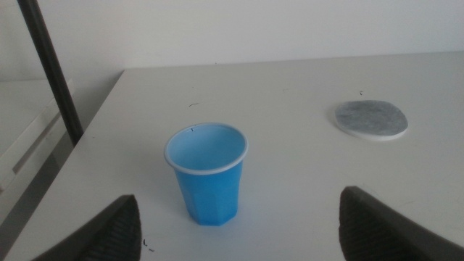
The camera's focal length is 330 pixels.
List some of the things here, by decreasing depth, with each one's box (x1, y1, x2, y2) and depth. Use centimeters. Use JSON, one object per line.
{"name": "grey round lid", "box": [335, 100, 408, 141], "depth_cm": 43.6}
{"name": "black metal pole", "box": [17, 0, 83, 146], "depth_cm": 38.2}
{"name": "blue plastic cup", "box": [165, 123, 248, 225], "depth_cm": 33.9}

